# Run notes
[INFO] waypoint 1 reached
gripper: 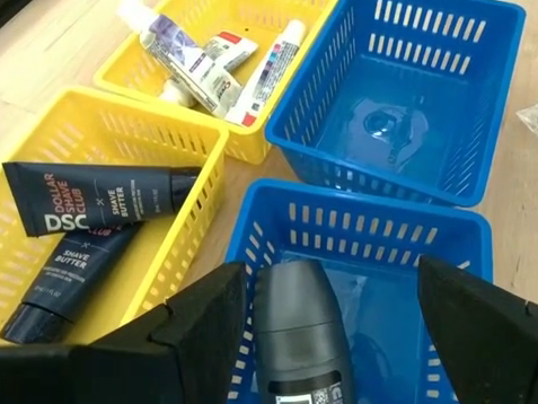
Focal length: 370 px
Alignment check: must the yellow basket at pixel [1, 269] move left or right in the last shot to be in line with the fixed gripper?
Right.
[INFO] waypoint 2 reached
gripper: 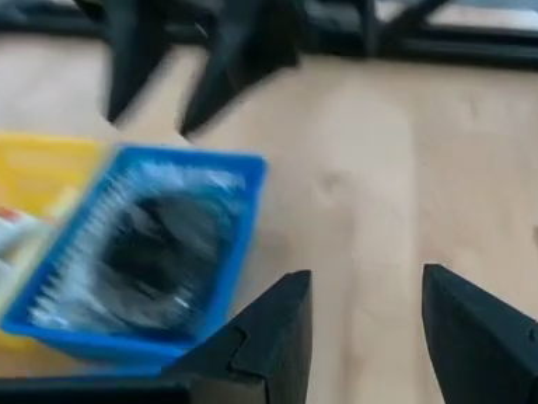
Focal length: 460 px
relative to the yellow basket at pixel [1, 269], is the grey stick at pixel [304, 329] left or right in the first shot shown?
Right.
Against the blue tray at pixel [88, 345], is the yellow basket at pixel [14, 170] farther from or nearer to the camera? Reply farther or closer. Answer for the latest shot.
Farther.
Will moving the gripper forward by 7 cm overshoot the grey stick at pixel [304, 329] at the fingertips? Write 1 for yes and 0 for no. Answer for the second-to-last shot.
1
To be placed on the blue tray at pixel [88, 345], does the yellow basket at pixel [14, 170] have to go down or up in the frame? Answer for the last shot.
Down.
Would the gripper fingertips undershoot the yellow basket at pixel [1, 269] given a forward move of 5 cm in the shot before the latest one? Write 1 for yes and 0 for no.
1
